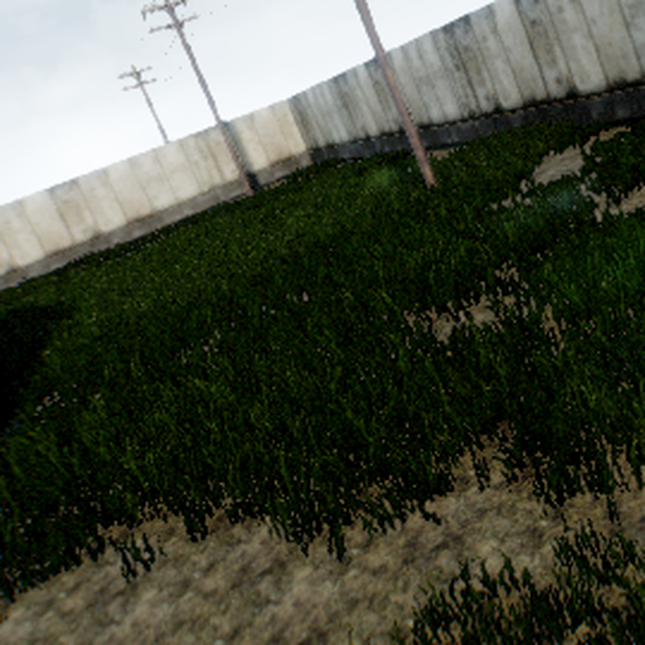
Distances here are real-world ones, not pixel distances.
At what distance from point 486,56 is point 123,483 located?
15824mm

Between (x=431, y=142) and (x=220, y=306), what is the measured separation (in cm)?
1460

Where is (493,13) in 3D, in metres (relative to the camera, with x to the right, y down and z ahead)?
(4.45, -8.12, 18.62)

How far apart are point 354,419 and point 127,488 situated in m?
2.47

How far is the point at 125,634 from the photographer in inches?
245

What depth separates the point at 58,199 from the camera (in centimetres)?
3730

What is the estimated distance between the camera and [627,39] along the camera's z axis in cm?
1460

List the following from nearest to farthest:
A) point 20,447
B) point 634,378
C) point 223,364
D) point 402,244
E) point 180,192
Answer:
1. point 634,378
2. point 223,364
3. point 20,447
4. point 402,244
5. point 180,192

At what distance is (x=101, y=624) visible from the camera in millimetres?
6514

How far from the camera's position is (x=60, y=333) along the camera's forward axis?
19009 millimetres

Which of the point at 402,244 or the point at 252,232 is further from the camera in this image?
the point at 252,232

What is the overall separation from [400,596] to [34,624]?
3.36 metres

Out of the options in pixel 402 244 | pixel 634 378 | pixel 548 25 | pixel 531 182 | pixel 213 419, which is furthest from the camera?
pixel 548 25

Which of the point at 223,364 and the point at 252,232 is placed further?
the point at 252,232

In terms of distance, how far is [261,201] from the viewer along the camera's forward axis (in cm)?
3173

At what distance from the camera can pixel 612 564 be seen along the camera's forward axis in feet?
14.3

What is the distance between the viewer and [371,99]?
94.9 feet

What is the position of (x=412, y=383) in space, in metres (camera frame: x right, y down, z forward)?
(0.88, 0.53, 7.30)

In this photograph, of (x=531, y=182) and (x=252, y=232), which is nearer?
(x=531, y=182)

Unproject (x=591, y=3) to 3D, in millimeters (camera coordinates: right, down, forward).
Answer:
(5822, -6926, 15057)

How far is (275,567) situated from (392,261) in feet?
21.2

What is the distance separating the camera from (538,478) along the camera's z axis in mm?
5027

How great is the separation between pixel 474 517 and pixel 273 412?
343 cm
